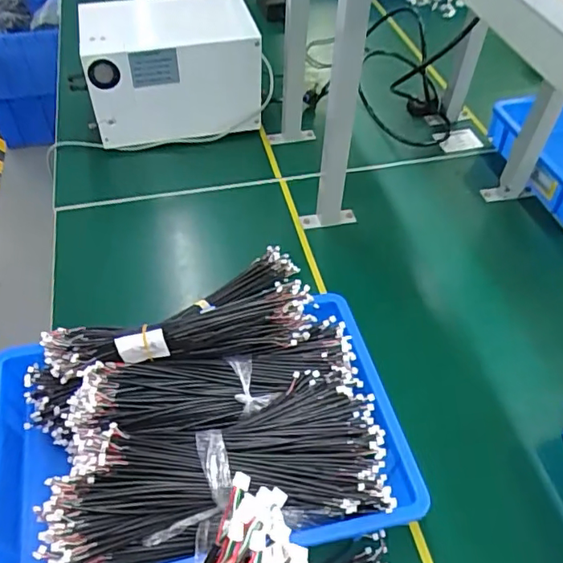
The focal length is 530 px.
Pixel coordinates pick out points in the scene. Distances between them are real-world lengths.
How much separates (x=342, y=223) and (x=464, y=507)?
1.547ft

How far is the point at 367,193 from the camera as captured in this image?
3.097 feet

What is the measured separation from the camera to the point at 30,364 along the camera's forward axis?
614 millimetres

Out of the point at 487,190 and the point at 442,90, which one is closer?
the point at 487,190

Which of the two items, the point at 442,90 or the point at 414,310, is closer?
the point at 414,310

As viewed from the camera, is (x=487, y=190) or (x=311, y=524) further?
(x=487, y=190)

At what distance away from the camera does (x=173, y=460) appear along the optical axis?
0.498m

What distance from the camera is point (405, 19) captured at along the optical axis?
0.999 metres

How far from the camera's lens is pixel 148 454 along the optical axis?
50.5 centimetres

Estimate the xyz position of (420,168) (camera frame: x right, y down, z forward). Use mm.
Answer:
(248, -201, 984)

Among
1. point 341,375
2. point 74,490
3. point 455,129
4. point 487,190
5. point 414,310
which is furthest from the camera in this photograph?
point 455,129

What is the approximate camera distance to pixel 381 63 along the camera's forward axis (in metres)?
1.042

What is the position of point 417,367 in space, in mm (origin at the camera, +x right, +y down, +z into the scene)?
(207, 132, 818)

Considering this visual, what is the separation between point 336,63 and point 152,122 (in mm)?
420

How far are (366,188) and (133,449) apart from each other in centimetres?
62.4

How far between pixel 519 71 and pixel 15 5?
4.772 feet

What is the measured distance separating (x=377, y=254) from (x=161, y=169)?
397mm

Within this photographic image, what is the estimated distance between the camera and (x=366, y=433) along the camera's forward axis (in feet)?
1.701

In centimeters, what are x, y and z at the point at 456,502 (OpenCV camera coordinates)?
(23.1, 29.2, 69.6)

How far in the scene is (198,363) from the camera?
0.589 meters

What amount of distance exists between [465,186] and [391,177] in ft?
0.413

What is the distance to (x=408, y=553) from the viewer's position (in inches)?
21.54

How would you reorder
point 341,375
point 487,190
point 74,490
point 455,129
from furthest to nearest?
point 455,129
point 487,190
point 341,375
point 74,490
